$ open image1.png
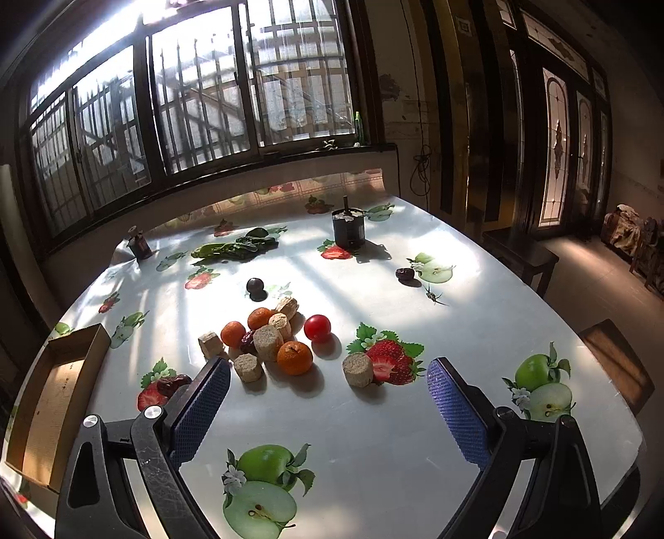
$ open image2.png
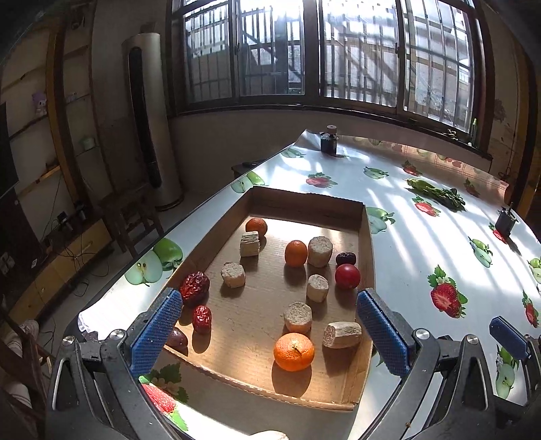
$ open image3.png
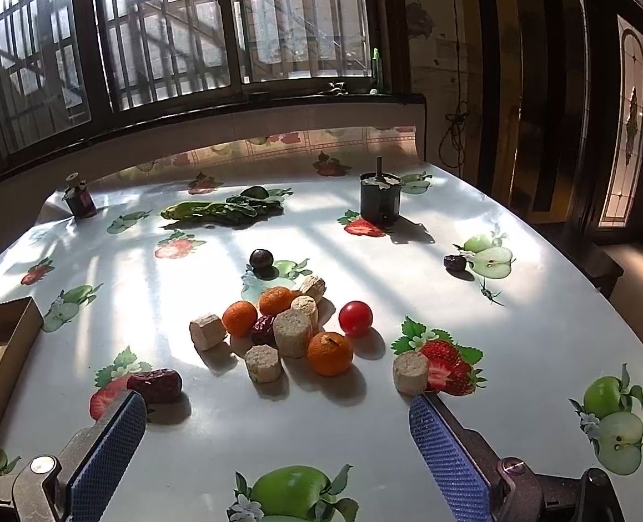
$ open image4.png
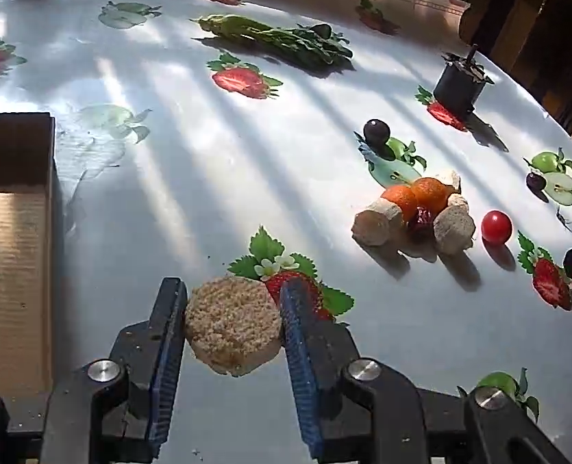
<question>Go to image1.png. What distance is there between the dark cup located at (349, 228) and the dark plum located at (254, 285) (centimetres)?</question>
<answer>Just about 18.9 centimeters.</answer>
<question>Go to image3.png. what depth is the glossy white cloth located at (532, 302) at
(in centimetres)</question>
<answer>That's 30.6 centimeters.</answer>
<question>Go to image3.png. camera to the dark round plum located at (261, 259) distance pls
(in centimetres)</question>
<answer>That's 37.1 centimeters.</answer>
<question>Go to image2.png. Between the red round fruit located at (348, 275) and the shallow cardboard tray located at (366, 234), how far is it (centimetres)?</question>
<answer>Approximately 8.1 centimeters.</answer>
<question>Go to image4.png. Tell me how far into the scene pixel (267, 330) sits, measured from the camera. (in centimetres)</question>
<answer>Roughly 11.0 centimeters from the viewpoint.</answer>
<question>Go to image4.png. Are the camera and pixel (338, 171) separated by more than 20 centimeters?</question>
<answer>yes</answer>
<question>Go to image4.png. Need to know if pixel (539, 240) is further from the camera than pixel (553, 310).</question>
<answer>yes</answer>
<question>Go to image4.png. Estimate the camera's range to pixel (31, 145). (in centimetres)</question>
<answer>Roughly 24.7 centimeters.</answer>
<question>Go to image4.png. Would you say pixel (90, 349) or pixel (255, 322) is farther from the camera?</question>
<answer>It would be pixel (90, 349).</answer>
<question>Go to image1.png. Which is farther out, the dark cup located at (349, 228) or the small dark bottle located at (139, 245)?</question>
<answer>Probably the small dark bottle.</answer>
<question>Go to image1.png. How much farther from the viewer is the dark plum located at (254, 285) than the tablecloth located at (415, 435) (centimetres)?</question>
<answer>Estimated 19.1 centimeters.</answer>
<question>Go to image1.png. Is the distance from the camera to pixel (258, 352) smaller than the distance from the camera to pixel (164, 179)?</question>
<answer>yes</answer>
